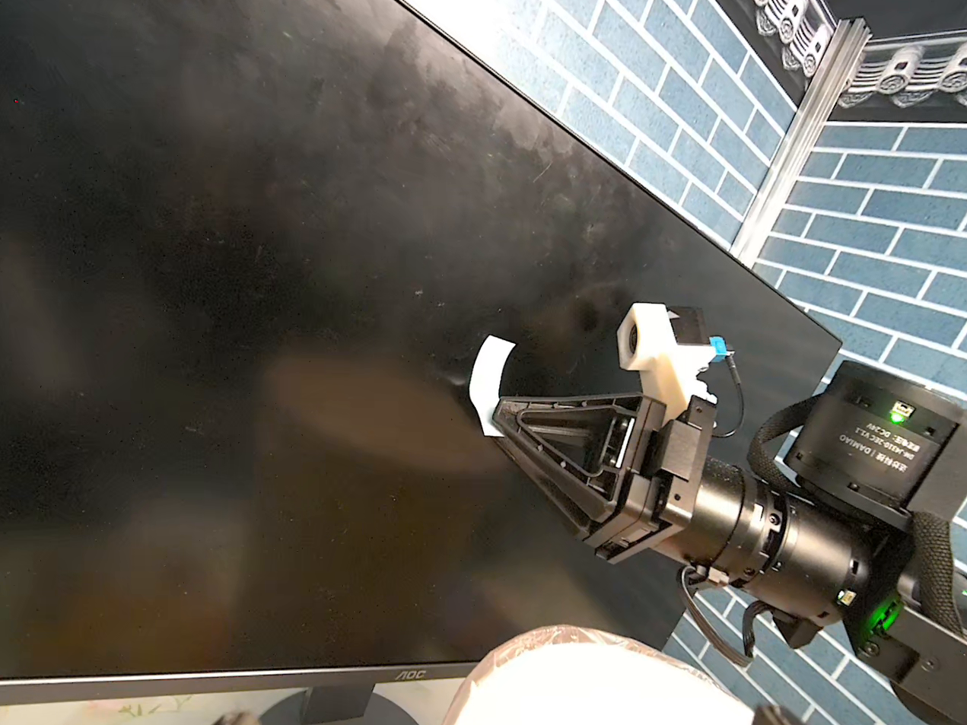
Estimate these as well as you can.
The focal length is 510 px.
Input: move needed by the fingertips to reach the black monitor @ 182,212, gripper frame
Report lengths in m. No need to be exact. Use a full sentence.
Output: For the tool tip to get to the black monitor @ 182,212, move it 0.13 m to the left, 0.07 m up and 0.16 m forward.
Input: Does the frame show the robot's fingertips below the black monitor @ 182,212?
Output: Yes.
